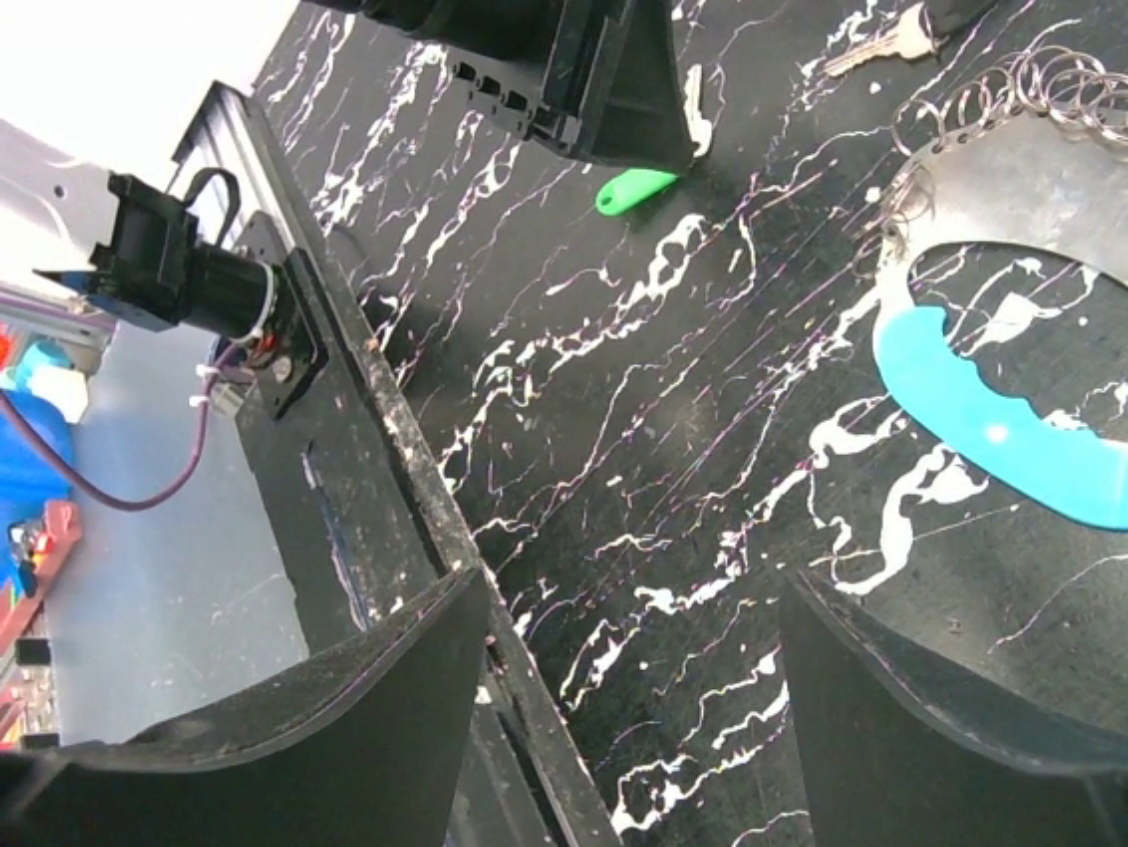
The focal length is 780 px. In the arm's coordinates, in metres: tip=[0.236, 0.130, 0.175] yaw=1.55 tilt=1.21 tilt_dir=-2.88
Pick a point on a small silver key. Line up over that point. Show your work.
Small silver key: at (909, 38)
Going straight down, the gripper lands at: (905, 637)
Gap right in the image: about 0.024 m
Gap up in the image: about 0.239 m
Image right, in the arm's axes = (cos(yaw), sin(yaw)) = (cos(1.55), sin(1.55)) = (0.021, 1.000)
Image up, in the arm's axes = (-sin(yaw), cos(yaw)) = (-1.000, 0.021)
Move = gap right * image right + gap up * image up = 0.024 * (0.021, 1.000) + 0.239 * (-1.000, 0.021) = (-0.238, 0.029) m
Goal = tip + move = (0.236, 0.130) + (-0.238, 0.029) = (-0.002, 0.159) m
Distance to move = sqrt((-0.238)^2 + 0.029^2) = 0.240 m
Lined up before the move (within 0.02 m)? 0.240 >= 0.02, so no
